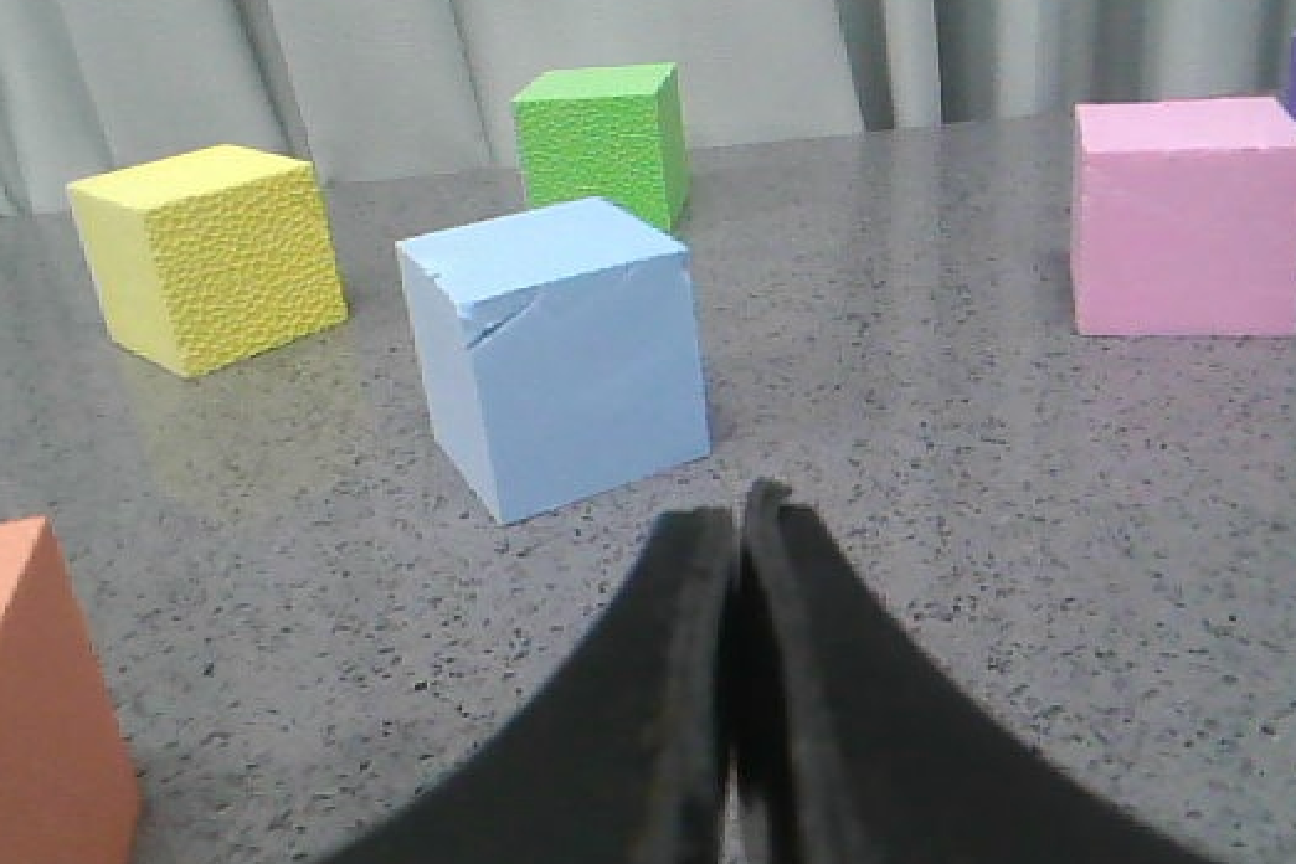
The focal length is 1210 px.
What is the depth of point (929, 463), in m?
0.32
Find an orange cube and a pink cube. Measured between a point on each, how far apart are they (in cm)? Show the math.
Orange cube: at (33, 763), depth ≈ 17.8 cm
Pink cube: at (1192, 187), depth ≈ 35.4 cm
Offset across the image ≈ 25.5 cm
Depth offset = 35.4 - 17.8 = 17.6 cm
Distance = √(offset across the image² + depth offset²) = √(25.5² + 17.6²) = 31.0 cm
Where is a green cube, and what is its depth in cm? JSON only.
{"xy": [597, 125], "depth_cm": 49.5}
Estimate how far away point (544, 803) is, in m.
0.07
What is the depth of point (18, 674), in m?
0.18
